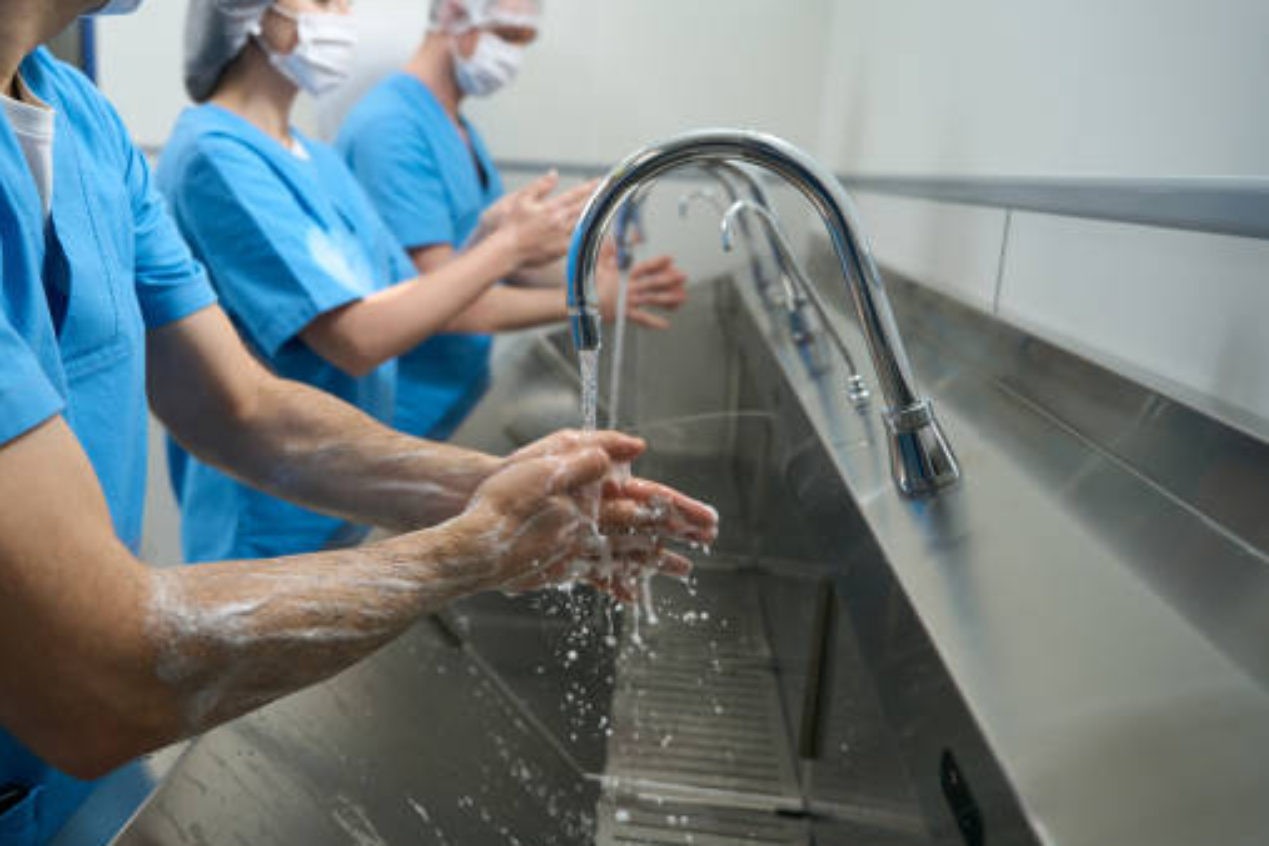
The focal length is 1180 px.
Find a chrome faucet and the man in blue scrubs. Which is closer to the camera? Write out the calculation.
Chrome faucet: at (852, 251), depth: about 74.9 cm
Man in blue scrubs: at (459, 171), depth: about 204.6 cm
Compare the depths: 74.9 < 204.6
Answer: chrome faucet
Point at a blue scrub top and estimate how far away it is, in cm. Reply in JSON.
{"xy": [269, 301], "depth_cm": 133.8}
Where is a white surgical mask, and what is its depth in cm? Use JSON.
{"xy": [319, 51], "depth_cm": 149.8}
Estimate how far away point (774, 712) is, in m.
1.125
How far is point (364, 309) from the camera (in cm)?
138.4
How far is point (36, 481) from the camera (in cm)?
65.5
